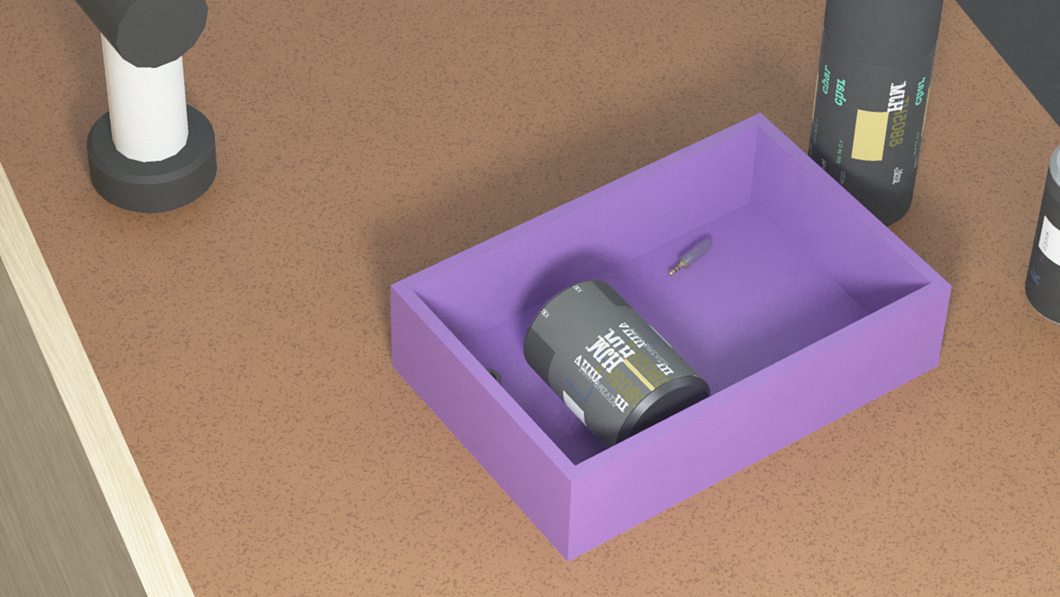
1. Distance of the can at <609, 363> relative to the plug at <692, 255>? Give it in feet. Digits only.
0.6
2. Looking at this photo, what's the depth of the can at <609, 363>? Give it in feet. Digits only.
6.0
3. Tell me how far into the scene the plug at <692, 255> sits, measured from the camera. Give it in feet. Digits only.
6.5
